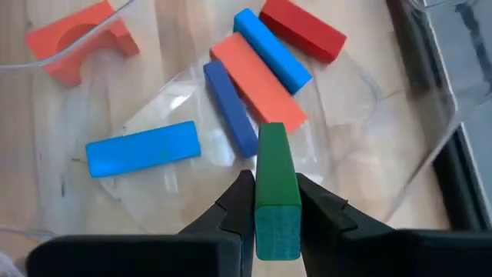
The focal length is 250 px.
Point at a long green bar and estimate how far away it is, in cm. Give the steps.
Position in the image: (274, 185)
Opposite edges: (255, 191), (298, 191)
Span in the image = 298 − 255 = 43 px
True span ≈ 1.4 cm
Depth = focal length × true span / span in the image = 250 × 1.4 / 43 = 8.1 cm
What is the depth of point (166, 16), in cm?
21.9
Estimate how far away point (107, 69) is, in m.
0.20
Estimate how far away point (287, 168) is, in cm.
9.5
